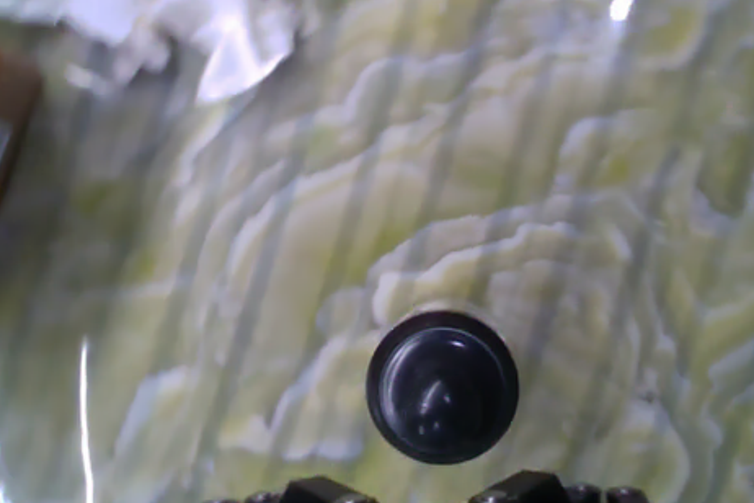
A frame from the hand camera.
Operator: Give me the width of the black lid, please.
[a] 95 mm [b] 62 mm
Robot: [b] 62 mm
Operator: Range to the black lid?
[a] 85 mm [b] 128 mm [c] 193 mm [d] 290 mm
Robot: [d] 290 mm
